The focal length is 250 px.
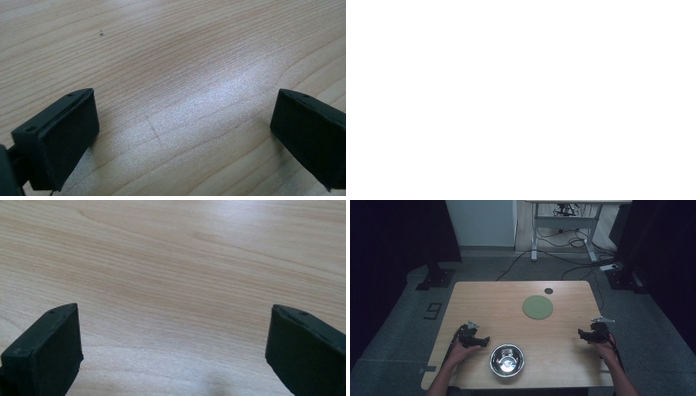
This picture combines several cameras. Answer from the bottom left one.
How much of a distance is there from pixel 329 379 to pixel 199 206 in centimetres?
16.3

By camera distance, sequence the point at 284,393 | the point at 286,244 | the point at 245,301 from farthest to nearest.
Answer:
the point at 286,244 > the point at 245,301 > the point at 284,393

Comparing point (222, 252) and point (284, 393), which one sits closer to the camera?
point (284, 393)

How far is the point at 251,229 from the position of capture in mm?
193

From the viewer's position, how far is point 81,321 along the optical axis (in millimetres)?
147

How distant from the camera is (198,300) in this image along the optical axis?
160 millimetres

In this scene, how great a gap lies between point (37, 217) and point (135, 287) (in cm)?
10.1

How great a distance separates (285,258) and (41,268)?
0.546ft

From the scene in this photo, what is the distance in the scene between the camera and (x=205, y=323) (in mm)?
152

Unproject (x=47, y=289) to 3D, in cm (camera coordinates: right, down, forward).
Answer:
(-8.1, -0.5, 15.6)

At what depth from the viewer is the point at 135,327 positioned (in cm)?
14.7

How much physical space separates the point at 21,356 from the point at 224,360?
10.7 centimetres

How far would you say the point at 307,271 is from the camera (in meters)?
0.18

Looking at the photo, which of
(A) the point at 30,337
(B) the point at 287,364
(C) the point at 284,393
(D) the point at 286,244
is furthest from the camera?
(D) the point at 286,244

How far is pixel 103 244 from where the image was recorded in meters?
0.18

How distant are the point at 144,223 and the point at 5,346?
125 mm

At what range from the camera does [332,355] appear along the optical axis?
0.07m

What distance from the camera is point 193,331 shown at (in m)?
0.15

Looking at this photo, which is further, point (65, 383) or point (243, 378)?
point (243, 378)

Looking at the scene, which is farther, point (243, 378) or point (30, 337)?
point (243, 378)

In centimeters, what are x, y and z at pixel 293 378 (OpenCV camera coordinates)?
(4.0, 2.7, 8.6)

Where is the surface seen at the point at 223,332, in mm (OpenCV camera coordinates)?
(29, 20, 150)
